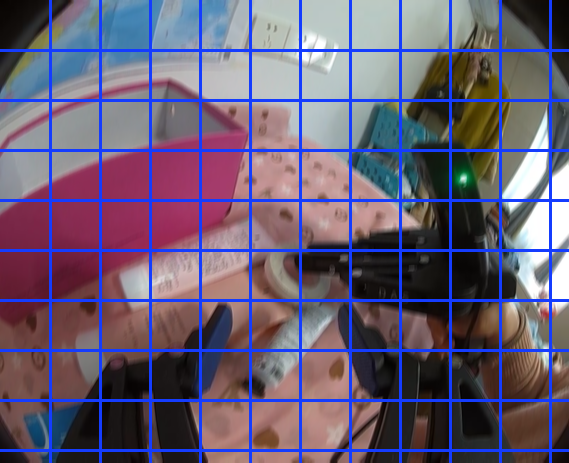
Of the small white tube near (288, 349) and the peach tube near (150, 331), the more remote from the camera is the small white tube.
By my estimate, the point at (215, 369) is 0.082 m from the camera.
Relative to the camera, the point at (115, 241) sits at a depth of 0.136 m.
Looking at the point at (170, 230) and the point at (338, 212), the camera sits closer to the point at (170, 230).
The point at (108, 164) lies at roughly 0.092 m from the camera.
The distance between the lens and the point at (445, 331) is 0.141 m.
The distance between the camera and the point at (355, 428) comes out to 0.126 m.
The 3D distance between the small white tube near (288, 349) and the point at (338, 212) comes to 0.210 m.
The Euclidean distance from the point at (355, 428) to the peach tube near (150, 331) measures 0.169 m.
